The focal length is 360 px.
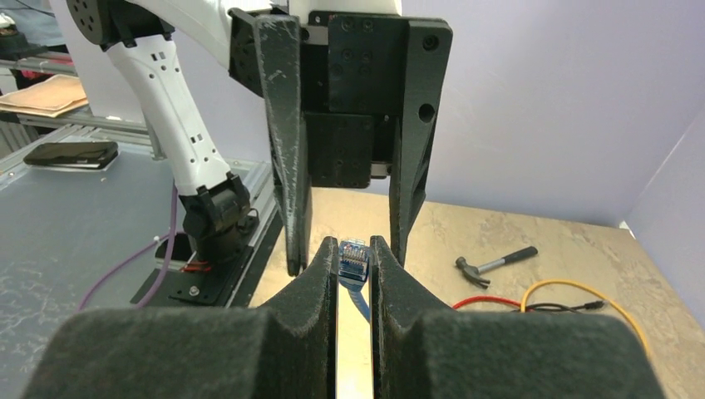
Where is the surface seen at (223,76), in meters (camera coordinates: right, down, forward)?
(-0.271, -0.255, 0.716)

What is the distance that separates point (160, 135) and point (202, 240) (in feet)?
0.52

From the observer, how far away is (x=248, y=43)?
28.9 centimetres

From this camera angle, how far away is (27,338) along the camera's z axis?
0.45 metres

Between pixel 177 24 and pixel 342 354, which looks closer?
pixel 342 354

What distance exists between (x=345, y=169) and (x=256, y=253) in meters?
0.43

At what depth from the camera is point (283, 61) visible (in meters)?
0.17

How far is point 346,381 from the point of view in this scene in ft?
0.23

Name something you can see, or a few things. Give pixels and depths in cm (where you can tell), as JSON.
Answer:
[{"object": "yellow cable", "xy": [591, 290]}, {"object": "blue plug", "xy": [353, 253], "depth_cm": 13.4}, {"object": "small hammer", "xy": [496, 261], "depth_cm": 63.1}]

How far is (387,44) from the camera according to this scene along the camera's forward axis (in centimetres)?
18.0

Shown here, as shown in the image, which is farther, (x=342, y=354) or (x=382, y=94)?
(x=382, y=94)

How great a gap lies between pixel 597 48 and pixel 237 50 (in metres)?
0.60

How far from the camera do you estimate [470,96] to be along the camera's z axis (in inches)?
26.48

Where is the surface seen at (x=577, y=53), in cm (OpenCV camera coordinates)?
(37.2, -25.7, 60.8)

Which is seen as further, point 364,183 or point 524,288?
point 524,288

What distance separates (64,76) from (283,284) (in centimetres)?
119.1

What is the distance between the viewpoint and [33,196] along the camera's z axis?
662mm

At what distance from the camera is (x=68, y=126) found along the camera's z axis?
2.866 feet
